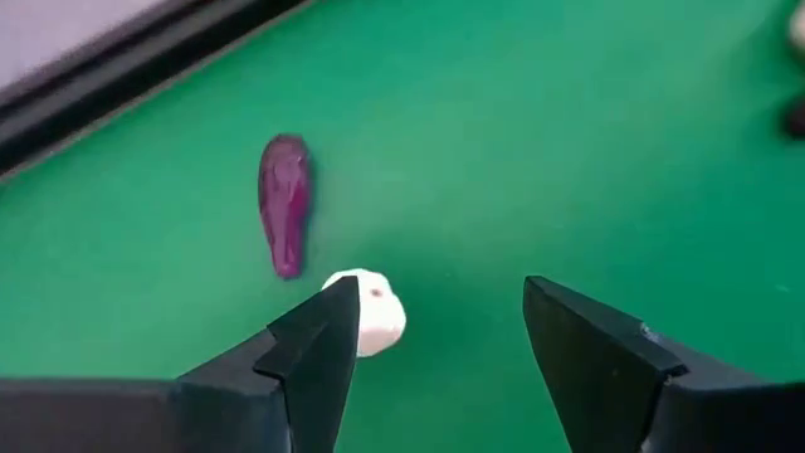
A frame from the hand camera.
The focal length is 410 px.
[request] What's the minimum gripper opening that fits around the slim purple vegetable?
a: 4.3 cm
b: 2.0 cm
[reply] b
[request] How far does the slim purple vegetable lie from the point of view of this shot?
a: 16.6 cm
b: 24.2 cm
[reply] a
